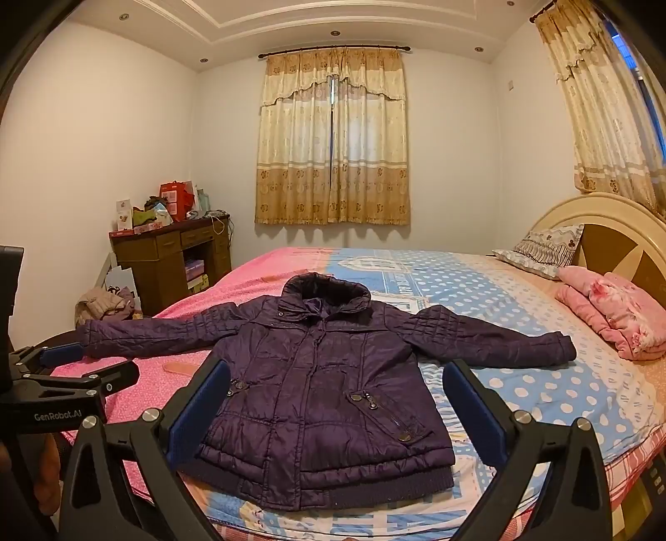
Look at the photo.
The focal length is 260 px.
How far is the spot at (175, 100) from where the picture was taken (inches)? 65.3 in
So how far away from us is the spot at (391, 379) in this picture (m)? 0.396 m
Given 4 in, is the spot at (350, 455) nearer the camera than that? no
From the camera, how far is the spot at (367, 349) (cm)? 47.8 cm
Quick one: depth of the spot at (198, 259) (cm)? 206.5 cm
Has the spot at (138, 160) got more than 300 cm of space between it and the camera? no
